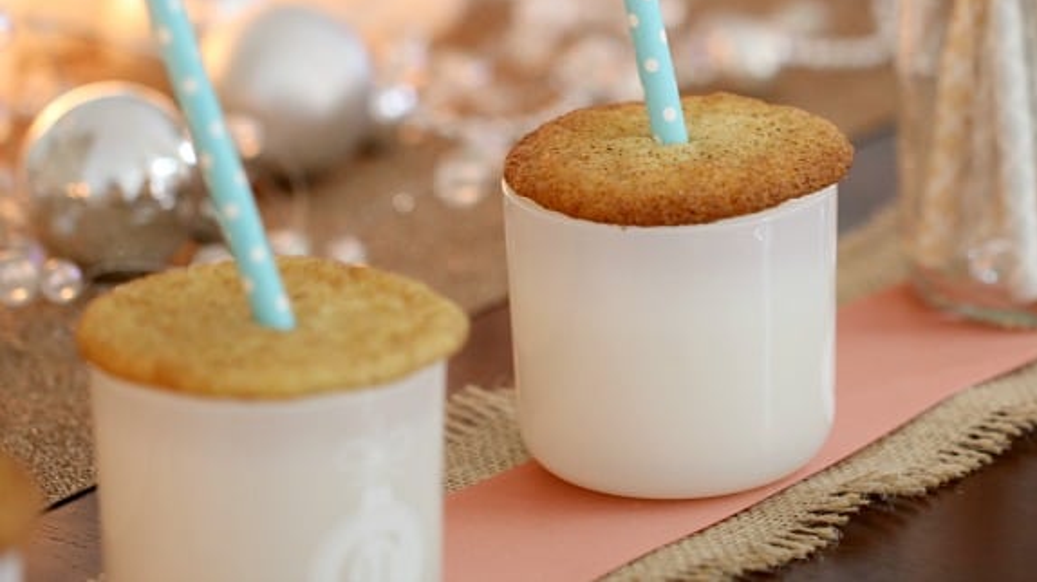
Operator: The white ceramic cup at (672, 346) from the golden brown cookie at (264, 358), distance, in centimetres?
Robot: 10 cm
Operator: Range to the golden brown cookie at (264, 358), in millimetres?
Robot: 660 mm
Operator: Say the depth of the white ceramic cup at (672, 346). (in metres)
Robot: 0.73 m
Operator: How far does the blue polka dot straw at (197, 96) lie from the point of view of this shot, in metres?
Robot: 0.67 m
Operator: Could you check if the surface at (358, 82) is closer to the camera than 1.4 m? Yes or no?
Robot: yes
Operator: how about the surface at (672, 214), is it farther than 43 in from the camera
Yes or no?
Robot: no
